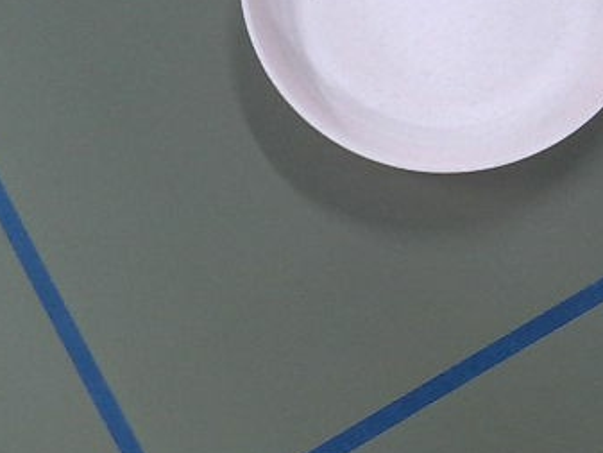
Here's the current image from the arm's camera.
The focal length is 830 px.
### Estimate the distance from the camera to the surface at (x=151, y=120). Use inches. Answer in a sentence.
The camera is separated from the surface at (x=151, y=120) by 16.9in.

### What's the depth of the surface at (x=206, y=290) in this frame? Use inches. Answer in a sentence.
In camera coordinates, the surface at (x=206, y=290) has a depth of 16.4in.

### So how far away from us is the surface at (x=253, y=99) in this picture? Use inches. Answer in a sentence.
Relative to the camera, the surface at (x=253, y=99) sits at a depth of 16.8in.

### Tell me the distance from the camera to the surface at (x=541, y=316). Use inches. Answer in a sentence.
Measured from the camera, the surface at (x=541, y=316) is 15.7in away.

